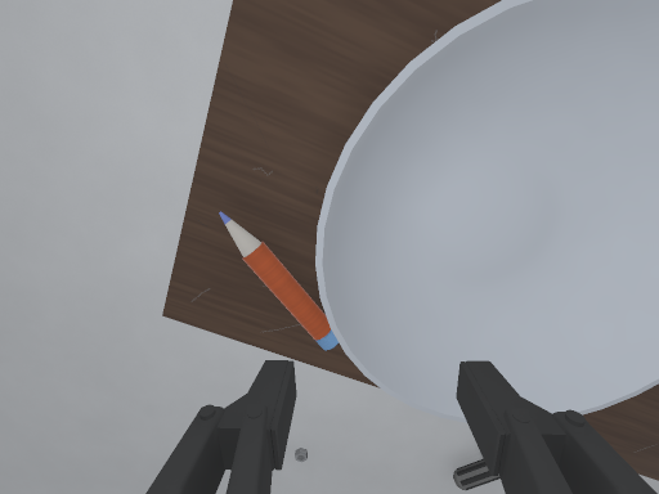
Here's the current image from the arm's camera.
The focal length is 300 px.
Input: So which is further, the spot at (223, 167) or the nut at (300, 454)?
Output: The nut at (300, 454).
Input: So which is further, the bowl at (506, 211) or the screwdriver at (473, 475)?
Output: The screwdriver.
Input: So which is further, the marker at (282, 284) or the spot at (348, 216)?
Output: The marker at (282, 284).
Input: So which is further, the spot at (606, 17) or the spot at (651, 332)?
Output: The spot at (651, 332).
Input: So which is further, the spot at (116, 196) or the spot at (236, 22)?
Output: The spot at (116, 196).
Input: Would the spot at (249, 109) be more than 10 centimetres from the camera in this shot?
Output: Yes.
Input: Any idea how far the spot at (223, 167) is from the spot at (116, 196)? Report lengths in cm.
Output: 6.8 centimetres.
